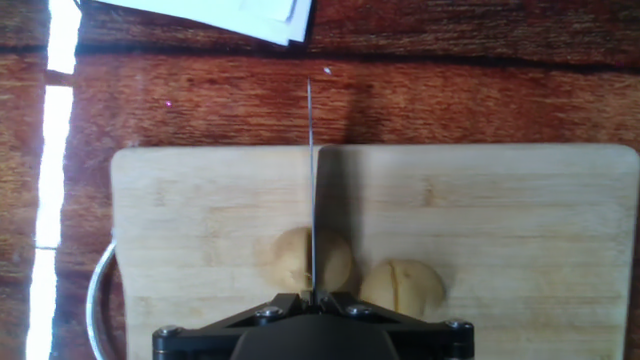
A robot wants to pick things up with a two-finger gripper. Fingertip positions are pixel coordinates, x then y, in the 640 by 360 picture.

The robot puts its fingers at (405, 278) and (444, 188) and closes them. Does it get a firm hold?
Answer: No

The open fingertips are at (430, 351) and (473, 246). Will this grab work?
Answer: No

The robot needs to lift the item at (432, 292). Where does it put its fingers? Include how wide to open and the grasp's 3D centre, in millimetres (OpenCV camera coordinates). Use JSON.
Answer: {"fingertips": [[395, 315], [415, 245]], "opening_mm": 48, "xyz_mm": [53, 67, 289]}

